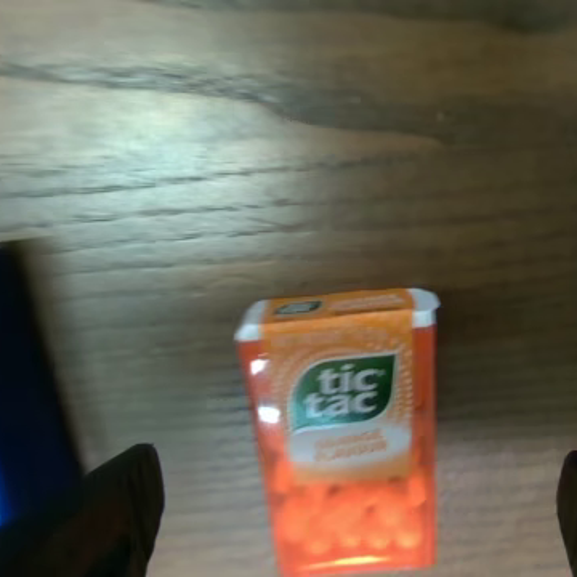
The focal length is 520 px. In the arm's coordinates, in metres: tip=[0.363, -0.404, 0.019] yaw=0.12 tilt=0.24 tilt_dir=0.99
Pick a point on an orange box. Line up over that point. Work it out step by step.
Orange box: at (340, 423)
Spot straight below the gripper: (347, 459)
Error right in the image ≈ -0.002 m
Error up in the image ≈ 0.008 m
Image right, in the arm's axes = (cos(yaw), sin(yaw)) = (cos(0.12), sin(0.12)) = (0.993, 0.120)
Image up, in the arm's axes = (-sin(yaw), cos(yaw)) = (-0.120, 0.993)
Move = error right × image right + error up × image up = -0.002 × (0.993, 0.120) + 0.008 × (-0.120, 0.993) = (-0.003, 0.008) m
Target = tip + move = (0.363, -0.404) + (-0.003, 0.008) = (0.360, -0.396) m
Distance to move = √((-0.003)² + 0.008²) = 0.009 m
Lined up to begin with (within 0.02 m)? 0.009 < 0.02, so yes
